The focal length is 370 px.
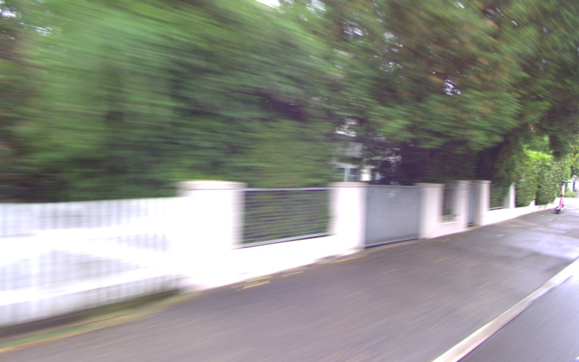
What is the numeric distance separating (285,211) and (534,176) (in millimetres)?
11264

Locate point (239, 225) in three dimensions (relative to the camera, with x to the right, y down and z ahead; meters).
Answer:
(-0.68, 0.58, 5.02)

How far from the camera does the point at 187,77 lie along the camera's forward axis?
4131 millimetres

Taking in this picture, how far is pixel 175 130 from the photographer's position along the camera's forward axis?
4.30m

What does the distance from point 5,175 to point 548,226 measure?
1367cm

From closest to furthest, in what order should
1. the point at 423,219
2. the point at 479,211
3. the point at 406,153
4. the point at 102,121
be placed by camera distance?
1. the point at 102,121
2. the point at 423,219
3. the point at 406,153
4. the point at 479,211

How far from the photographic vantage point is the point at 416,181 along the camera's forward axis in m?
8.86

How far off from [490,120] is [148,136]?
491 cm

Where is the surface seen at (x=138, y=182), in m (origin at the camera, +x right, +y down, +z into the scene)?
(-2.09, 0.02, 5.11)

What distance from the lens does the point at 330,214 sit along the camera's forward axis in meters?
6.05

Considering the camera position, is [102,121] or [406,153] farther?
[406,153]

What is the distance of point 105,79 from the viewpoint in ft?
12.8

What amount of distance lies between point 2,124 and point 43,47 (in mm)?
8486

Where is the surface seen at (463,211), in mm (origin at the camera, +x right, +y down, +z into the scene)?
(4367, 737, 9155)

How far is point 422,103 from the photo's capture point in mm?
6308

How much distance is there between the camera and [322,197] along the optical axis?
589 cm

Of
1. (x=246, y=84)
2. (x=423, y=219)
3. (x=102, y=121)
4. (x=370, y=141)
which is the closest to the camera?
(x=246, y=84)

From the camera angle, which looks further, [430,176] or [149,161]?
[430,176]

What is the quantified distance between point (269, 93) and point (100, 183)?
3.76m

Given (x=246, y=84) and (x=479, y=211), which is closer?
(x=246, y=84)

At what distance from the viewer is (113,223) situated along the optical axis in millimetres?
3692

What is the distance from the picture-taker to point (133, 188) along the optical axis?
16.7ft

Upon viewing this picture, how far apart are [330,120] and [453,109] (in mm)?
2040
